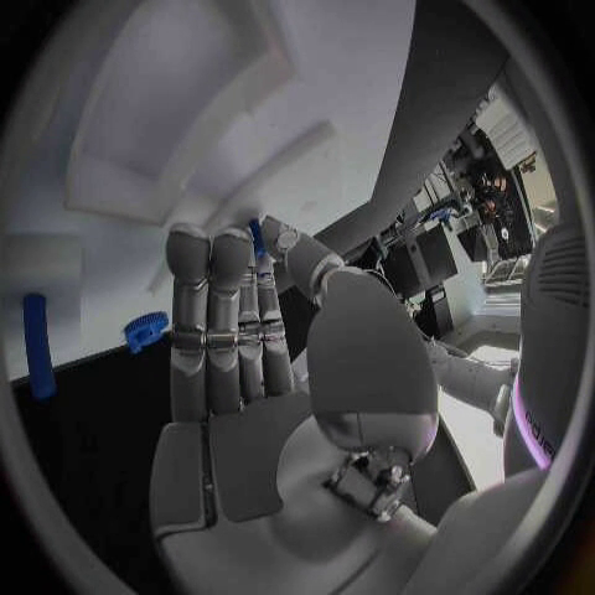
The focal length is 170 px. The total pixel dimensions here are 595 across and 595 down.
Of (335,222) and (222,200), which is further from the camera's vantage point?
(335,222)

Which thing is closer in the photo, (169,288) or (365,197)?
(169,288)

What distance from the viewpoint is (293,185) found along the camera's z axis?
10.6cm

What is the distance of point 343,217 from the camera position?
236mm

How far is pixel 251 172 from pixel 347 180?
0.095m

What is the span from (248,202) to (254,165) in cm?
2.6

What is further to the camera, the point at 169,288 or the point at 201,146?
the point at 169,288

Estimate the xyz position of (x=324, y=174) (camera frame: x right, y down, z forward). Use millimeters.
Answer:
(23, -72, 110)

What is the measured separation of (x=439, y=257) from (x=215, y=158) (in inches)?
50.00

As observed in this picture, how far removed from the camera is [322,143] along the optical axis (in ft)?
0.267

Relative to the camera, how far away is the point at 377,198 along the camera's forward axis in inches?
8.90

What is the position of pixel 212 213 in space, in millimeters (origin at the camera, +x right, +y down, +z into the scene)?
(-49, -41, 92)

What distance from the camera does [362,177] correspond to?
0.455ft

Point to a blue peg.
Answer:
(37, 343)

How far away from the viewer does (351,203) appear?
0.620 ft

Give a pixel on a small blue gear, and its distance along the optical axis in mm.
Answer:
(145, 329), 157 mm

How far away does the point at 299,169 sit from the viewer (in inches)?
3.69

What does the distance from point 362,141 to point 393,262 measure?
125.1 cm

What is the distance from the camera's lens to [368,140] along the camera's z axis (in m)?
0.092
